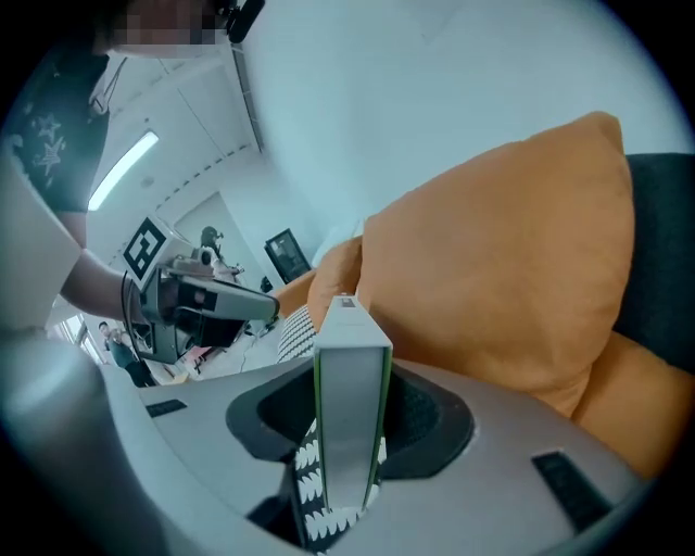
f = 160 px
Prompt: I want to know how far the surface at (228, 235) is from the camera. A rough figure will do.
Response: 2.5 meters

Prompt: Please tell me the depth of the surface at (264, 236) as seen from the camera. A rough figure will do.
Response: 2.6 meters

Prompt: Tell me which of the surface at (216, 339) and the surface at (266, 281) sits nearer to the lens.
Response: the surface at (216, 339)

